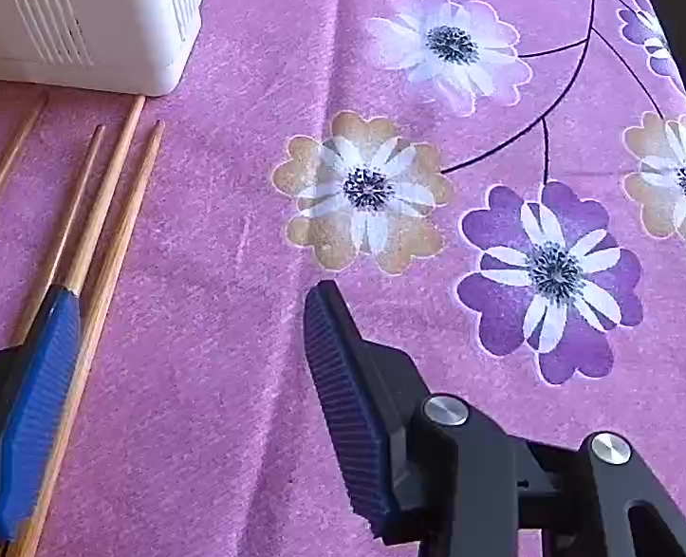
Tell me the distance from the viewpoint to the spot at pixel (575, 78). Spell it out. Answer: Twenty-four centimetres.
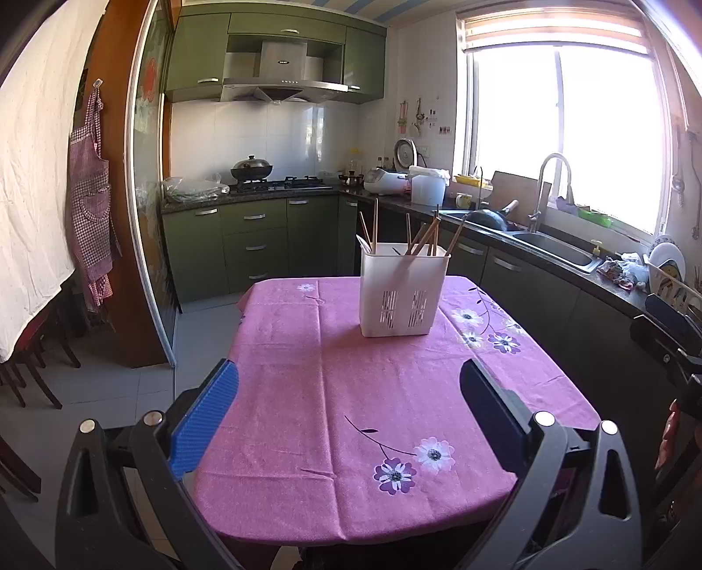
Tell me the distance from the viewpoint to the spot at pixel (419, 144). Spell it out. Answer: One hundred eighty-three centimetres.
